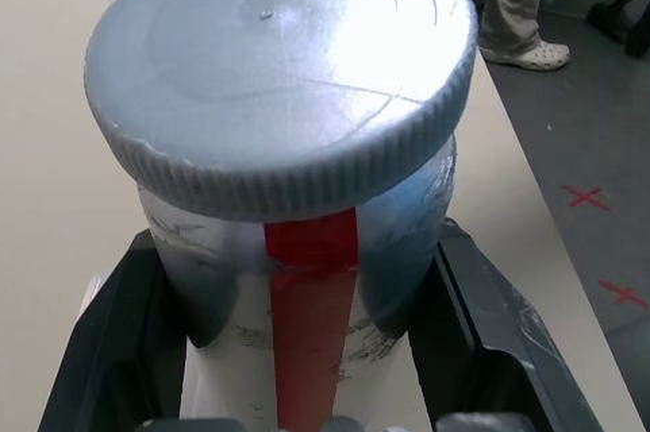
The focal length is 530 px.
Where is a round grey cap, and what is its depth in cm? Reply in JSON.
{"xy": [281, 72], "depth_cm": 6.6}
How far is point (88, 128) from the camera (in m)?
0.427
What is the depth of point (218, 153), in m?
0.061
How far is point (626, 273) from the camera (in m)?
0.979
